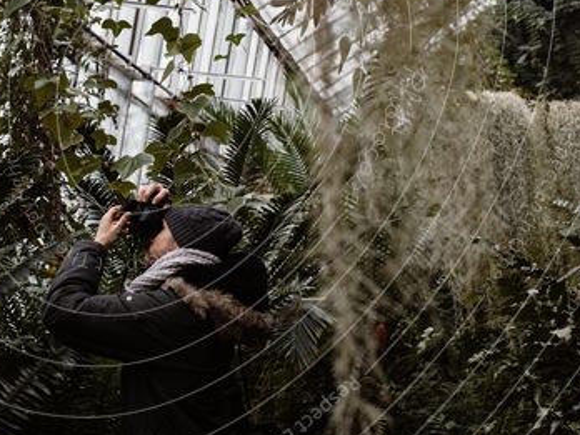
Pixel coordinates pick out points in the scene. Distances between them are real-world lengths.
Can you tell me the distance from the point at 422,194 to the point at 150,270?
1.86ft

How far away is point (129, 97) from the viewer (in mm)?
2755

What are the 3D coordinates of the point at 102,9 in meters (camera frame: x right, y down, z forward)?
(-0.49, -0.55, 2.72)

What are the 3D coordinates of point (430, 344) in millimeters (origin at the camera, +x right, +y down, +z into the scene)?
(289, 261, 2273)

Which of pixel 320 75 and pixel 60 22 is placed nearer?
pixel 320 75

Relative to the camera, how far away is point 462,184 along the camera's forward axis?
6.97 feet

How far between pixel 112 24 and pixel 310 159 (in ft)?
2.23

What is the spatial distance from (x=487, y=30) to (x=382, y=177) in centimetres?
35

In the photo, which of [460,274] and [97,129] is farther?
[97,129]

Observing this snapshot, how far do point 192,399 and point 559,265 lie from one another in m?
0.77

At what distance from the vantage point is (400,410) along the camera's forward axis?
219cm

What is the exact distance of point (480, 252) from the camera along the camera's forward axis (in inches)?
85.8

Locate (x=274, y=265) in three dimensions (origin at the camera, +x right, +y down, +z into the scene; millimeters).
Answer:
(-39, 110, 2452)

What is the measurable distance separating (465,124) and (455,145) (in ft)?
0.15

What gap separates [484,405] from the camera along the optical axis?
2.27 m

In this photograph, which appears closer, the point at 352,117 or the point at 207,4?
the point at 352,117

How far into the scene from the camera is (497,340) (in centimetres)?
229

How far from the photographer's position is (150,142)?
9.04ft

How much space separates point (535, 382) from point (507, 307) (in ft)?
0.52

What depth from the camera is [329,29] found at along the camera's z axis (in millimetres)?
2116

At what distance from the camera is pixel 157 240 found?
2.25m
